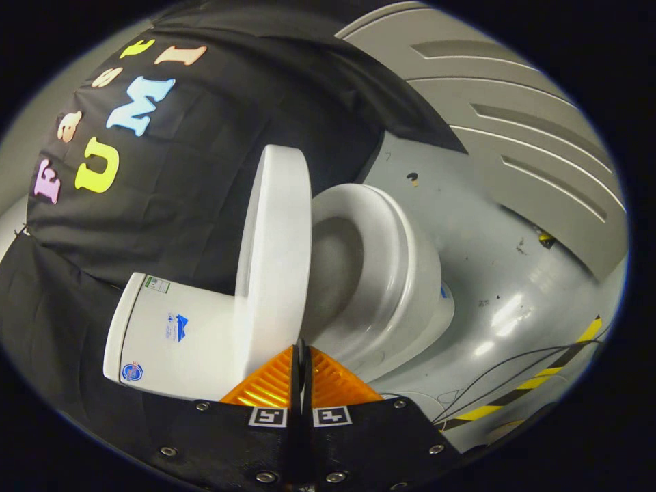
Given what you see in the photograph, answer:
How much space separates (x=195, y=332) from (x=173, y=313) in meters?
0.07

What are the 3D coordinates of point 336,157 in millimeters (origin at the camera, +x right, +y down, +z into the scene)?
(50, -500, 1026)

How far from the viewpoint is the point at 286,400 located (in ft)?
0.25

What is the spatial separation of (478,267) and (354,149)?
0.86 meters

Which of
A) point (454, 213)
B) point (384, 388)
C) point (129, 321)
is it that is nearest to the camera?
point (129, 321)

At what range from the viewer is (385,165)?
92.8 cm

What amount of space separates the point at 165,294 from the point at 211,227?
648 mm

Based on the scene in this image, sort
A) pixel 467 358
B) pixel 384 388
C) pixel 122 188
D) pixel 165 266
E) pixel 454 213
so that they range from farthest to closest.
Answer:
pixel 165 266 > pixel 122 188 > pixel 454 213 > pixel 384 388 > pixel 467 358

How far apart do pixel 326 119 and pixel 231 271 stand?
1035 mm

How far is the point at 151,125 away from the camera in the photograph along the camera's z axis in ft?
2.13

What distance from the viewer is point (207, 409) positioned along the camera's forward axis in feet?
0.17

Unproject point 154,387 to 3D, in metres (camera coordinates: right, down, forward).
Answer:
(-0.309, 0.298, 0.230)

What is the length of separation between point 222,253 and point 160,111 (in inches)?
36.93

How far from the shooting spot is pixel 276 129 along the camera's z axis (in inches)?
34.18

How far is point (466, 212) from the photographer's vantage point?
1.937ft

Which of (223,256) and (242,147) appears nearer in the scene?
(242,147)

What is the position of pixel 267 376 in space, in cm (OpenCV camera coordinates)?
(-3.0, 7.8, 9.4)

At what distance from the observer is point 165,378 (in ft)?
0.86

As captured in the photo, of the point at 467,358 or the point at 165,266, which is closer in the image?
the point at 467,358

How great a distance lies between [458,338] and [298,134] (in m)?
1.07

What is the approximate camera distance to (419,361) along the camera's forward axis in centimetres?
49.9

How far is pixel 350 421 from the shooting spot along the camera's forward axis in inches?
2.18

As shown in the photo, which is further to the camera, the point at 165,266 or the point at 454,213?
the point at 165,266
